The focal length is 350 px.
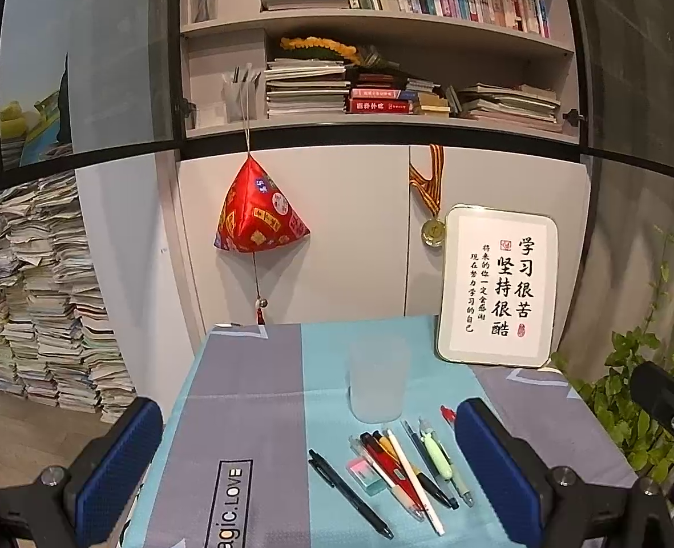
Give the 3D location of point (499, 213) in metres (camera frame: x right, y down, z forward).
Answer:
(0.256, -0.099, 0.507)

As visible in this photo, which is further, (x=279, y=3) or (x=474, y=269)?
(x=279, y=3)

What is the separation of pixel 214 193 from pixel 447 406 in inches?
24.97

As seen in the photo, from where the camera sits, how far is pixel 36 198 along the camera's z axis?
0.714 meters

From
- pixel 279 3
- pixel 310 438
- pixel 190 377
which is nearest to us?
pixel 310 438

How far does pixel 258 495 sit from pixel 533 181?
86.8 cm

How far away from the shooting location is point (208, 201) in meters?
0.745

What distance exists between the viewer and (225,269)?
80.9 cm

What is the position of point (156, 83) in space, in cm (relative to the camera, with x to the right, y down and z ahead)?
(-37.1, -41.3, 59.0)

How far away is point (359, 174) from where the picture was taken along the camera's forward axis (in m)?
0.743

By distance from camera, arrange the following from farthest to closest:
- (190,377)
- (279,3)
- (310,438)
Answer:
(279,3), (190,377), (310,438)

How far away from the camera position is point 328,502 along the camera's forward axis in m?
0.298

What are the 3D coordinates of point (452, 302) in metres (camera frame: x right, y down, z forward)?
(0.178, 0.041, 0.517)

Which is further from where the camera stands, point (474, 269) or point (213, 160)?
point (213, 160)

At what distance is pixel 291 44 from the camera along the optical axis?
728 mm

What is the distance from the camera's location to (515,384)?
45.1cm

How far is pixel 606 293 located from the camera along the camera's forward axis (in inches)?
32.02

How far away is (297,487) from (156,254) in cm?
61.0

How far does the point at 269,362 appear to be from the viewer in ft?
1.725

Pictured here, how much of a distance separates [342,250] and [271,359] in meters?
0.355

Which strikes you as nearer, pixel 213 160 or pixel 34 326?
pixel 213 160

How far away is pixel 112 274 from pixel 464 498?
846mm

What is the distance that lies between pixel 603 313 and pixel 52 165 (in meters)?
1.285
